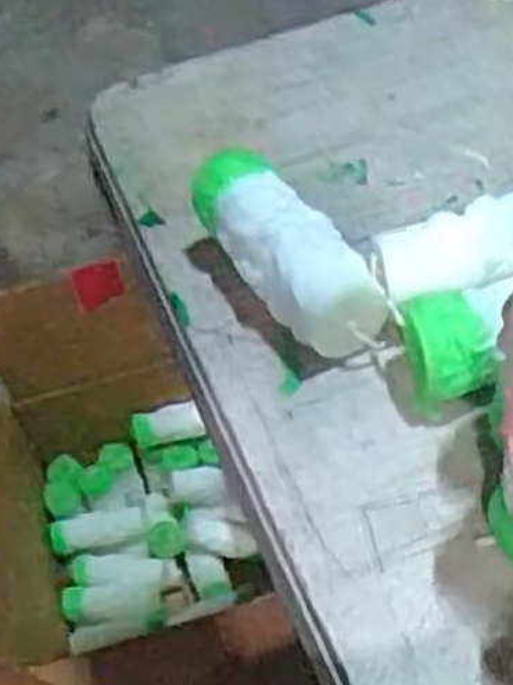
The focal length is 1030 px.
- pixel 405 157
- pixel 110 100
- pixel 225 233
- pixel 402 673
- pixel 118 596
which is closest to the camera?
pixel 402 673

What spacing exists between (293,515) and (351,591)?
0.04m

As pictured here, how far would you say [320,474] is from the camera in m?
0.40

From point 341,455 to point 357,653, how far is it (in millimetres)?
85

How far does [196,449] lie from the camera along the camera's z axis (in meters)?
1.25

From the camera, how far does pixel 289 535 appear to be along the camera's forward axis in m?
0.39

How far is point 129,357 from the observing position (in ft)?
4.12

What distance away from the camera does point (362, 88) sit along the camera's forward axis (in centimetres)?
57.6

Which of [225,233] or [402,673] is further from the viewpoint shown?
[225,233]

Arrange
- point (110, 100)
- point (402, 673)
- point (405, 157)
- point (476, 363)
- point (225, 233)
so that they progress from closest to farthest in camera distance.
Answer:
point (402, 673) < point (476, 363) < point (225, 233) < point (405, 157) < point (110, 100)

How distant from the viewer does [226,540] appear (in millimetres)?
1225

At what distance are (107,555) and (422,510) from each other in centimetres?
90.7

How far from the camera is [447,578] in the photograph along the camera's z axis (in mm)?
358

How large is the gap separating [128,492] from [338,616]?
939 millimetres

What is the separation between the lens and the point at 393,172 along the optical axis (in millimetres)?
525

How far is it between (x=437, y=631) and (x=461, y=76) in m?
0.32

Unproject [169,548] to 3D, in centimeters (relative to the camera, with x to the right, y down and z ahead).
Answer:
(-10.3, 24.5, 122.0)

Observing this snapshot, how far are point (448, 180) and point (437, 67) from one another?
8.2cm

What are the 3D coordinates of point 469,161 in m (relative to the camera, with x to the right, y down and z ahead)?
(0.105, -0.087, 0.519)

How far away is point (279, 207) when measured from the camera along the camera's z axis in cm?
44.2

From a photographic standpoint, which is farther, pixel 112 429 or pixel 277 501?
pixel 112 429

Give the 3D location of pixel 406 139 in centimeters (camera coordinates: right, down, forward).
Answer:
(7.7, -10.0, 53.7)

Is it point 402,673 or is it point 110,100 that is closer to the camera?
point 402,673
